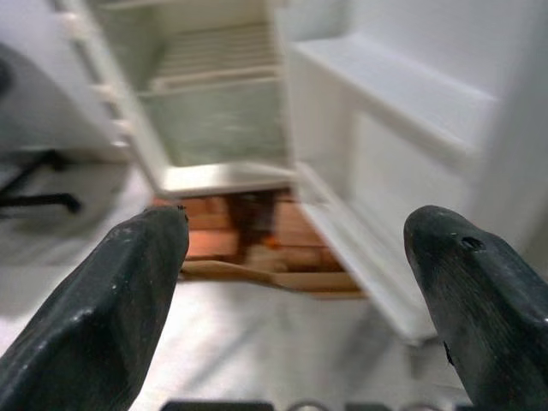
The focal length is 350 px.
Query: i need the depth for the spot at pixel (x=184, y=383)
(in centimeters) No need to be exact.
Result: 76 cm
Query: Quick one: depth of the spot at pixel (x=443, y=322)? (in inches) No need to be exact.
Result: 3 in
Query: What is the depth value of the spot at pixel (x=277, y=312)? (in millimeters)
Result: 859 mm
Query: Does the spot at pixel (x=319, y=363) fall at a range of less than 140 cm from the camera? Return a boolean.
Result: true
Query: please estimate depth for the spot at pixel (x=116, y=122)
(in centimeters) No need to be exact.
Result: 72 cm
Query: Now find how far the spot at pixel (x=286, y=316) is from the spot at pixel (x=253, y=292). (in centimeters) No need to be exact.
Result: 11 cm
